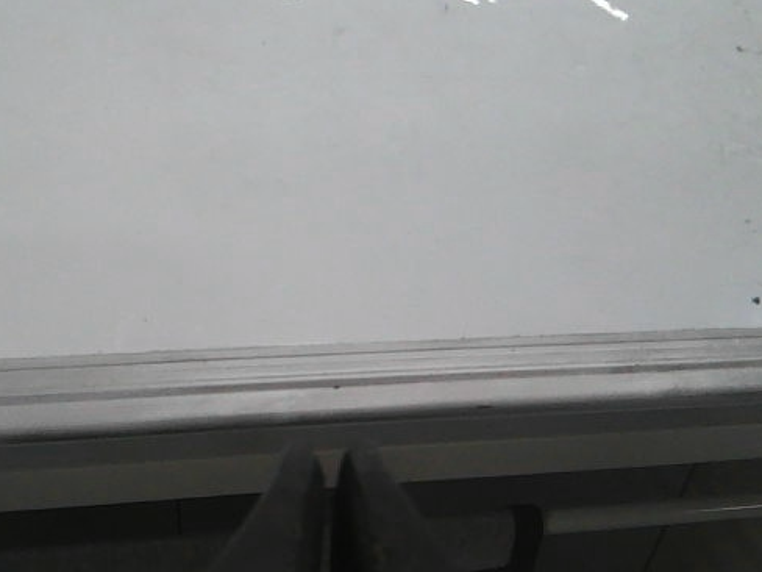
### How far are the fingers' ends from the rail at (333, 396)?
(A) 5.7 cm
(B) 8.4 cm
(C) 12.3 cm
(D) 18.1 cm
(B) 8.4 cm

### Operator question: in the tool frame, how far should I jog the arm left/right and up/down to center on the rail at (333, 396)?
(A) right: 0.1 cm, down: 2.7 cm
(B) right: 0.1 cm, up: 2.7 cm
(A) right: 0.1 cm, down: 2.7 cm

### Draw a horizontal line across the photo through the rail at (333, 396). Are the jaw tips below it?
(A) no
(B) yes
(B) yes

